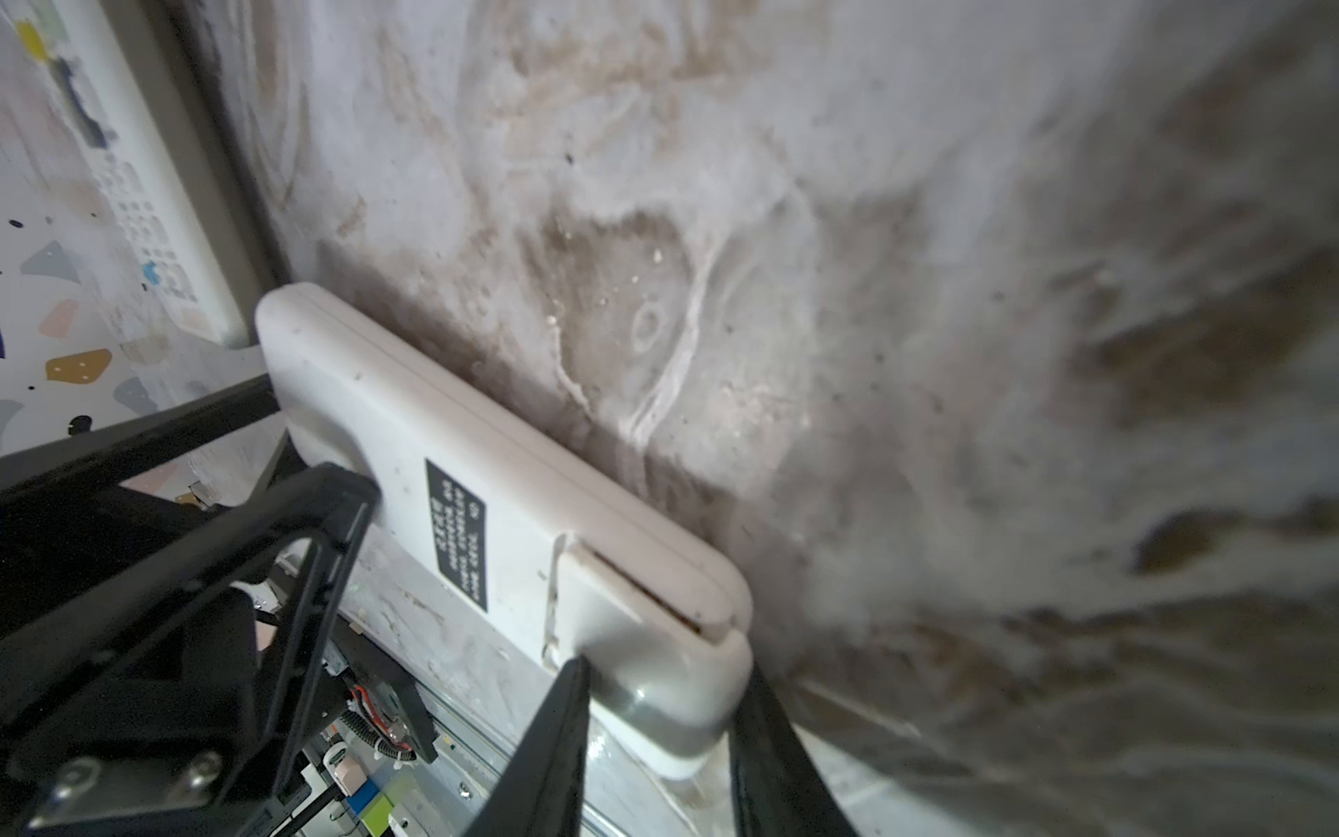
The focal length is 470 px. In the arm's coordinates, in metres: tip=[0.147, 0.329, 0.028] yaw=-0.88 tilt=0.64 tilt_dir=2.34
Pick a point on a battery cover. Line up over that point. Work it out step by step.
Battery cover: pixel (623, 616)
Spot straight below the gripper: (653, 684)
Error right in the image ≈ 0.000 m
Error up in the image ≈ 0.026 m
Image right, in the arm's axes = (cos(yaw), sin(yaw)) = (cos(-0.88), sin(-0.88)) = (0.637, -0.771)
Image up, in the arm's axes = (-sin(yaw), cos(yaw)) = (0.771, 0.637)
Move = error right × image right + error up × image up = 0.000 × (0.637, -0.771) + 0.026 × (0.771, 0.637) = (0.020, 0.017) m
New position = tip + move = (0.147, 0.329) + (0.020, 0.017) = (0.167, 0.346) m
Distance to move = √(0.020² + 0.017²) = 0.026 m
Already lined up (within 0.02 m)? 0.026 ≥ 0.02, so no
